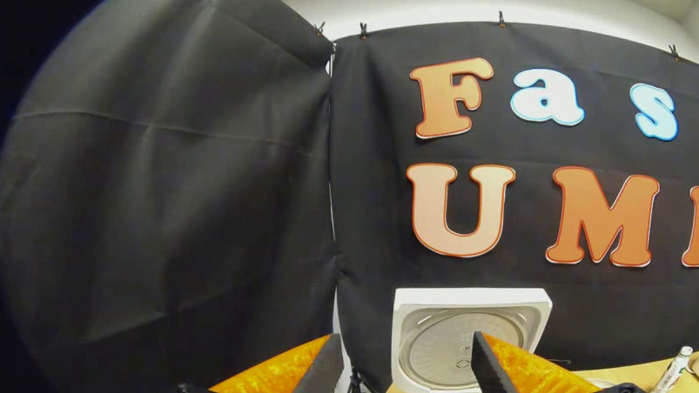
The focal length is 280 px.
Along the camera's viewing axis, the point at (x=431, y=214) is 80.1 cm out.
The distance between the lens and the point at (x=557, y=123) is 59.0 cm.
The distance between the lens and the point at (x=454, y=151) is 76.2 cm.
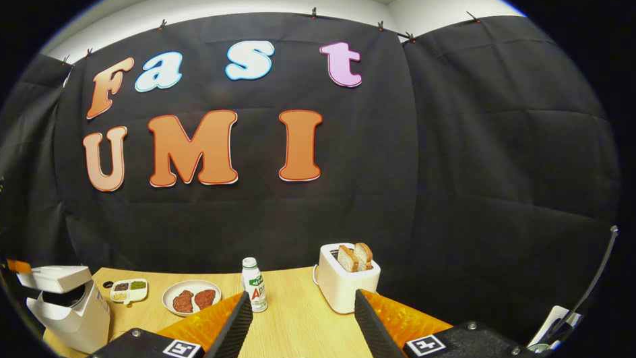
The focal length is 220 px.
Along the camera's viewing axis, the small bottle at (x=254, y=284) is 45.0 cm out.
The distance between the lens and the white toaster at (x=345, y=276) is 43.8 cm.
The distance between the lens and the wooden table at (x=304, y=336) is 37.1 cm.
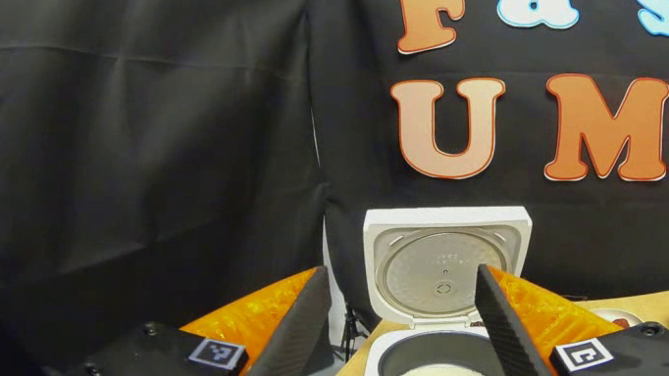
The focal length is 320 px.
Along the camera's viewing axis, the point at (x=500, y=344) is 9.9 cm out.
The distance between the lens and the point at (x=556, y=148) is 61.8 cm.
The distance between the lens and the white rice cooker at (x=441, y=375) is 45.0 cm.
